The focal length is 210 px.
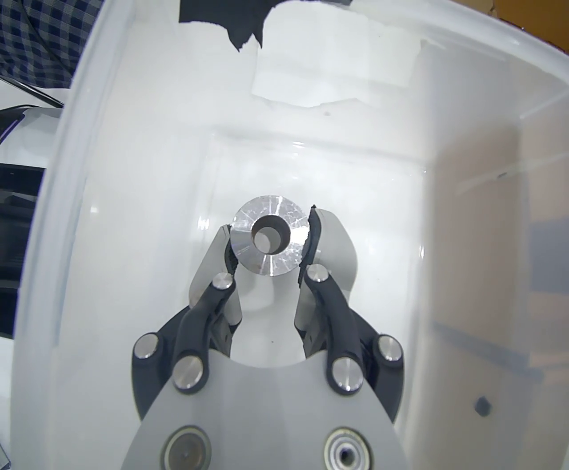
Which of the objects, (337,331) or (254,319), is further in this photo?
(254,319)

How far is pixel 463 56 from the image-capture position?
7.8 centimetres

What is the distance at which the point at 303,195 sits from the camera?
0.156 metres

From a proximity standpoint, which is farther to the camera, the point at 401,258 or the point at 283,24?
the point at 401,258

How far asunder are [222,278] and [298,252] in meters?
0.038

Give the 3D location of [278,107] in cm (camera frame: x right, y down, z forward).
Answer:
(0.2, -7.2, 12.7)

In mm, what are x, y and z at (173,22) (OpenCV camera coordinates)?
(-41, -82, 80)

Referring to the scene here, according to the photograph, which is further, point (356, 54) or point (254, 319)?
point (254, 319)

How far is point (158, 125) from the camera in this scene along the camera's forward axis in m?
0.100

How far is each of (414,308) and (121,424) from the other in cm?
21.5

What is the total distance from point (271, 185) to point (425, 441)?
20.2 cm

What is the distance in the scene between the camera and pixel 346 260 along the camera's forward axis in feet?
0.321

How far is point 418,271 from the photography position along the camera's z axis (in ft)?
0.505

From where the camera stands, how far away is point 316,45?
85 millimetres

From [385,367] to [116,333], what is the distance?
0.477 ft

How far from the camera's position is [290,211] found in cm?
10.9

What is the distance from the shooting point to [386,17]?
70mm

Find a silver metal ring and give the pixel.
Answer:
[269, 241]
